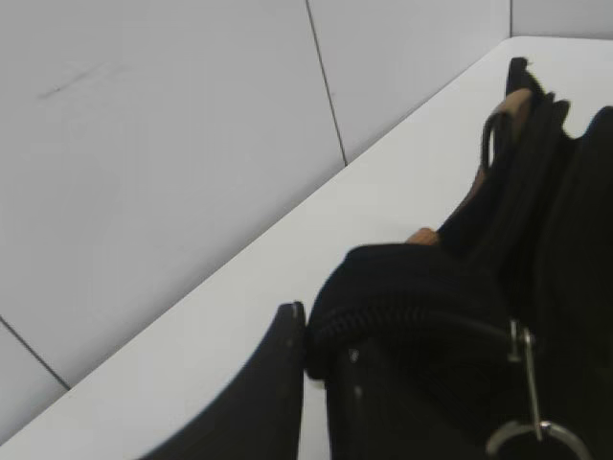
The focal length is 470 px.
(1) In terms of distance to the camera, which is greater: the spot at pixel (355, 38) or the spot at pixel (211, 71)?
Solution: The spot at pixel (355, 38).
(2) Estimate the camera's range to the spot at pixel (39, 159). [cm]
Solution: 43.5 centimetres.
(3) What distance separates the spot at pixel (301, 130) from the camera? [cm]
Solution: 63.0 centimetres.
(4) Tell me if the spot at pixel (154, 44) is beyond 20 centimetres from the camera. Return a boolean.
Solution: True
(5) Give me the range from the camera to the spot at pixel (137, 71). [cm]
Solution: 46.6 centimetres.
